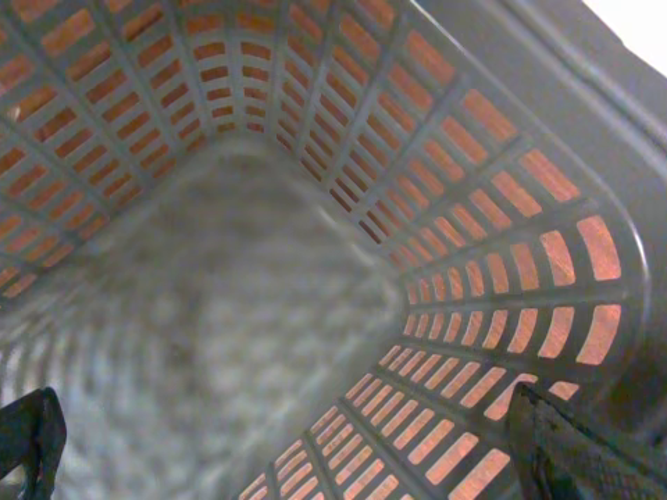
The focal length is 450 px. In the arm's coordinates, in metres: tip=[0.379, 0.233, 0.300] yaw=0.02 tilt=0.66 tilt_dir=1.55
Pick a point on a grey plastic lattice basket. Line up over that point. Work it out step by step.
Grey plastic lattice basket: pixel (514, 161)
Where the gripper would land: (277, 361)
Error right in the image: about 0.098 m
Error up in the image: about 0.089 m
Image right, in the arm's axes = (cos(yaw), sin(yaw)) = (cos(0.02), sin(0.02)) = (1.000, 0.020)
Image up, in the arm's axes = (-sin(yaw), cos(yaw)) = (-0.020, 1.000)
Move = error right * image right + error up * image up = 0.098 * (1.000, 0.020) + 0.089 * (-0.020, 1.000) = (0.096, 0.091) m
Target = tip + move = (0.379, 0.233) + (0.096, 0.091) = (0.475, 0.324) m
Length of the move = sqrt(0.096^2 + 0.091^2) = 0.132 m
Lined up before moving (within 0.02 m)? 0.132 >= 0.02, so no
